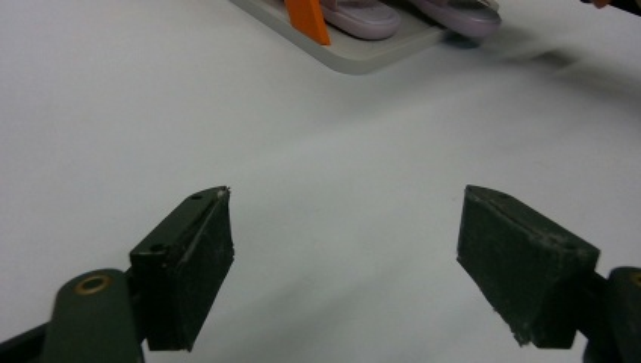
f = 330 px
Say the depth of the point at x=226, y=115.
~0.198 metres
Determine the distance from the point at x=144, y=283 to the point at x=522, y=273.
~0.078 metres
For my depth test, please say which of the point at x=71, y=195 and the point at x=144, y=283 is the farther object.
The point at x=71, y=195
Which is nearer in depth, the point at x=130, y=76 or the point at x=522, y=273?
The point at x=522, y=273
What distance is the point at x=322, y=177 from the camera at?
~0.174 metres
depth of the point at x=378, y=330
~0.126 metres
